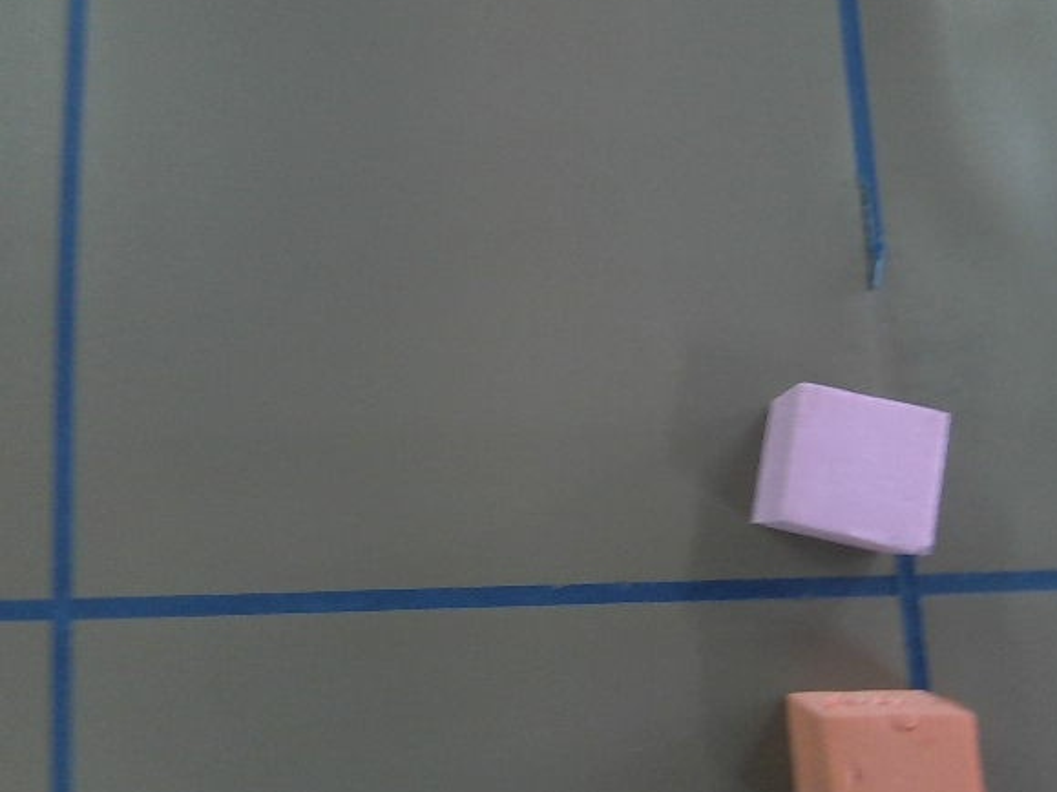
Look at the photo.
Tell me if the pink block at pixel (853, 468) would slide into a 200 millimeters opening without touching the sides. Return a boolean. True
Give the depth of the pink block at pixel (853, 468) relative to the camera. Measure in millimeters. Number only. 349
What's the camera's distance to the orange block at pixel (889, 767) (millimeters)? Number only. 322
